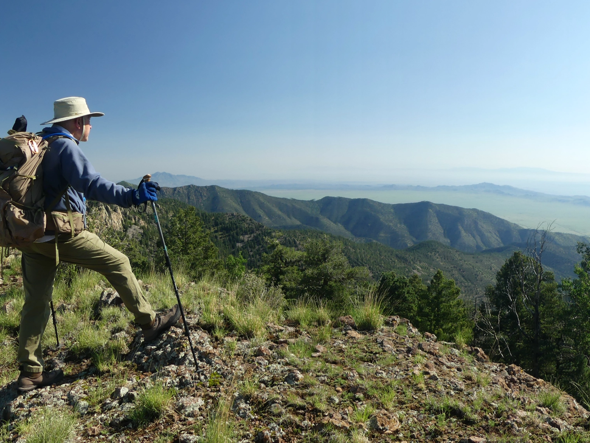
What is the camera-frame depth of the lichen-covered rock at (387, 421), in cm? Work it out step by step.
Edges: (370, 423), (400, 423)
Physical size parallel to the image plane ≈ 25.7 cm
Size in the image = 400 - 370 = 30 px
Focal length ≈ 300 px
Depth = focal length * physical size / size in the image = 300 * 25.7 / 30 = 257.0 cm
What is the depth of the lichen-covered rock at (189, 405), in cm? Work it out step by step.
Edges: (175, 404), (203, 404)
Physical size parallel to the image plane ≈ 24.9 cm
Size in the image = 203 - 175 = 28 px
Depth = focal length * physical size / size in the image = 300 * 24.9 / 28 = 266.8 cm
